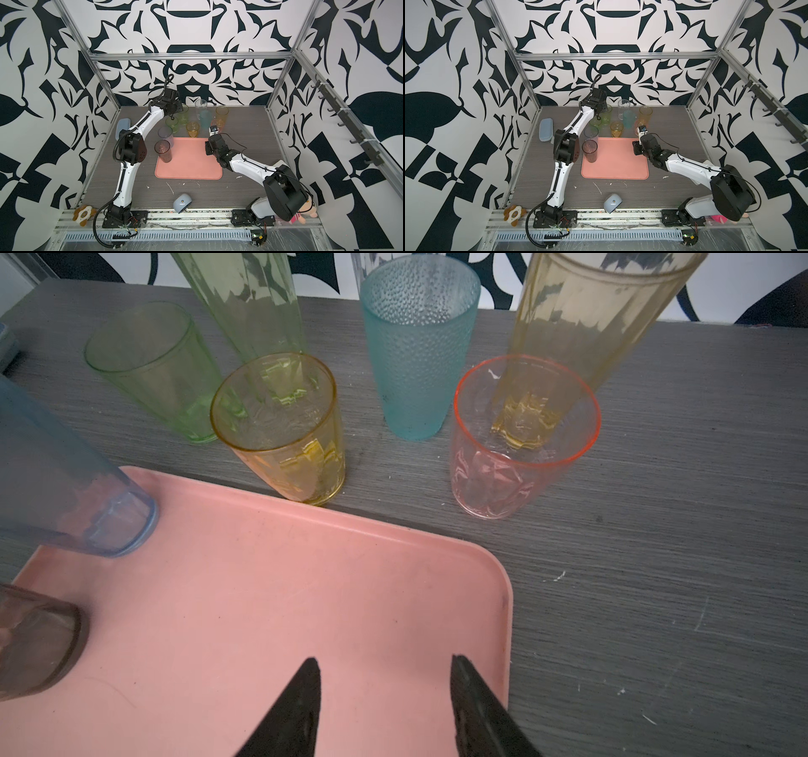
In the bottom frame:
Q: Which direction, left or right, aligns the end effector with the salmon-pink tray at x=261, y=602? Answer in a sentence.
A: Relative to the gripper, the salmon-pink tray at x=261, y=602 is on the left.
